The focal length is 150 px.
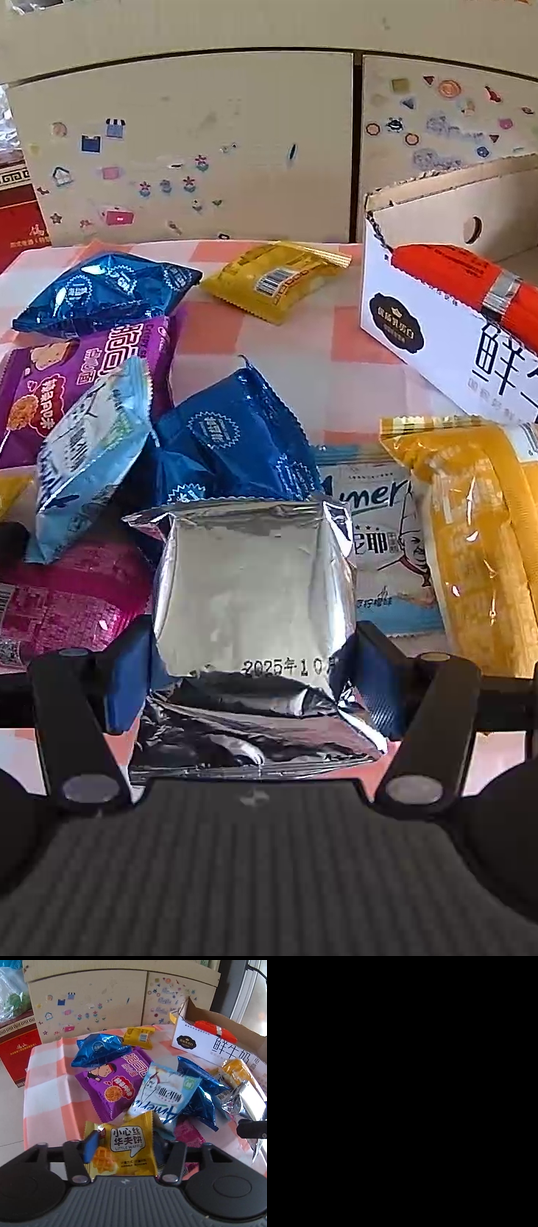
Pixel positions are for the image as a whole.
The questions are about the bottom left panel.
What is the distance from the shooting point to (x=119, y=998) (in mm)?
312

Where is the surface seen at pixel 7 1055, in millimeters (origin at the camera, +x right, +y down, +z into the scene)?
(-471, -148, 420)

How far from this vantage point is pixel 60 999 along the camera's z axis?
25.6 centimetres

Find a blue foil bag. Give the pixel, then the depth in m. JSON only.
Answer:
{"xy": [100, 1050], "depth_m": 0.223}

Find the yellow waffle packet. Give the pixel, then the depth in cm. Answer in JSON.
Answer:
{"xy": [127, 1145], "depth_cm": 12.6}

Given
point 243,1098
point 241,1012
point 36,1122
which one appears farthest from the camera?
point 241,1012

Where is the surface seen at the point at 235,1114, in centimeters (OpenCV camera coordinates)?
(11.1, 2.2, 13.9)

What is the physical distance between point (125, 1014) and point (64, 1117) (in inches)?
11.58

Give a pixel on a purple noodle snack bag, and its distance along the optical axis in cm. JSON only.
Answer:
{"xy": [110, 1087], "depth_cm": 18.9}

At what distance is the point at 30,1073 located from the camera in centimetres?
23.4

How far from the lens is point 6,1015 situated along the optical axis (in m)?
0.349

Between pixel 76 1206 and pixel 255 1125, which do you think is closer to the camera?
pixel 76 1206

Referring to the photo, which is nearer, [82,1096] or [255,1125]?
[255,1125]

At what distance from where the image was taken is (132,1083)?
0.622 feet

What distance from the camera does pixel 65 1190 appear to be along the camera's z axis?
4.7cm

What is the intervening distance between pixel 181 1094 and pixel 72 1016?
297 mm

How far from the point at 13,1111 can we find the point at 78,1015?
0.471 m

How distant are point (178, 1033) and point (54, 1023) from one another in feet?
0.901

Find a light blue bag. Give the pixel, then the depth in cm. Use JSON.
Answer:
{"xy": [160, 1091], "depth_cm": 16.9}

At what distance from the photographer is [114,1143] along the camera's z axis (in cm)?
12.9

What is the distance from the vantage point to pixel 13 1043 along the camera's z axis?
0.403 metres
